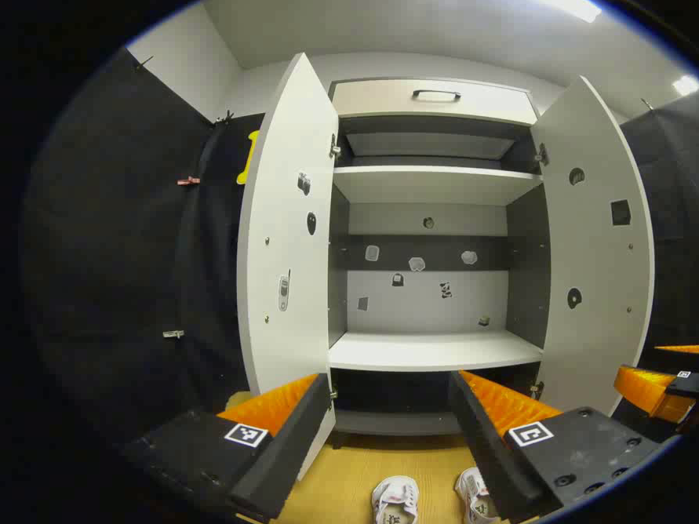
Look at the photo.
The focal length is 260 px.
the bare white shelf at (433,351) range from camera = 50.6 cm.
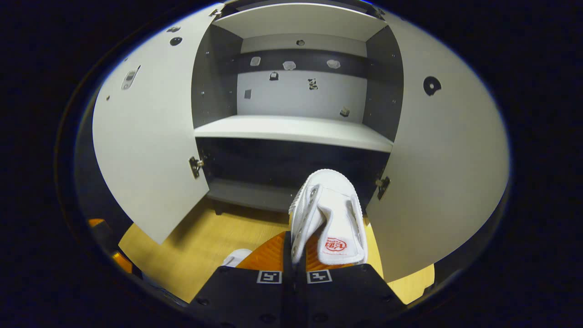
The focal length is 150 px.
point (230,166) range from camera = 51.3 cm.
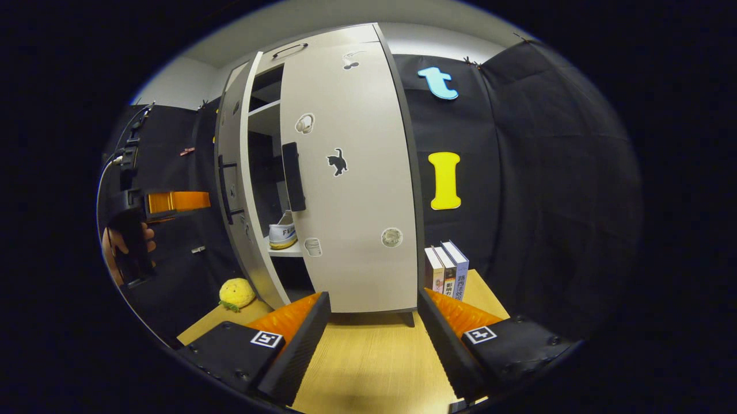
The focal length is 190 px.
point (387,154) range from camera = 32.5 cm.
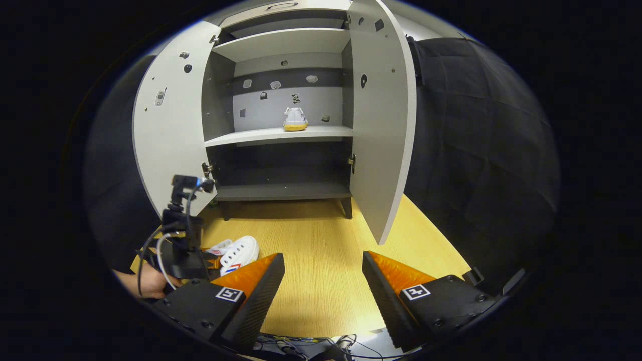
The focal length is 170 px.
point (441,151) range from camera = 73.7 cm.
